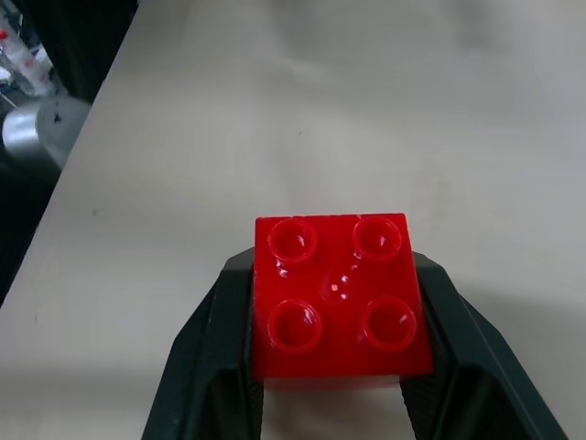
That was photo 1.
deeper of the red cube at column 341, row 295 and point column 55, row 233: Point column 55, row 233
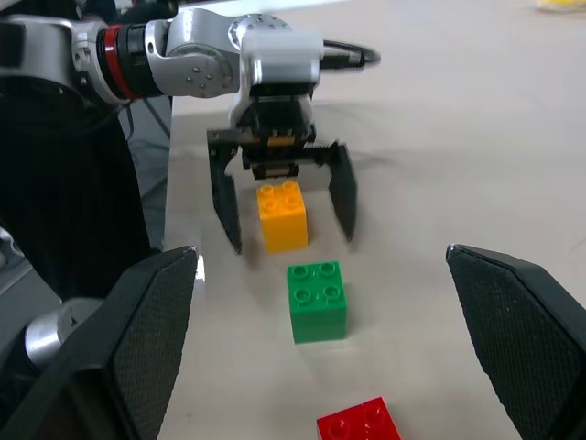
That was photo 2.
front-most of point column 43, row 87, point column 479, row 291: Point column 479, row 291
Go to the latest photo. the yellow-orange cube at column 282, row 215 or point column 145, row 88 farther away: Point column 145, row 88
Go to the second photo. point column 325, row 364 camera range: 20cm
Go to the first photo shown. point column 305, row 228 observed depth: 7cm
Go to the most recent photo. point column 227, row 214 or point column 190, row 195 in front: Point column 227, row 214
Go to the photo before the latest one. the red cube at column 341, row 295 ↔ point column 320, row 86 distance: 10cm
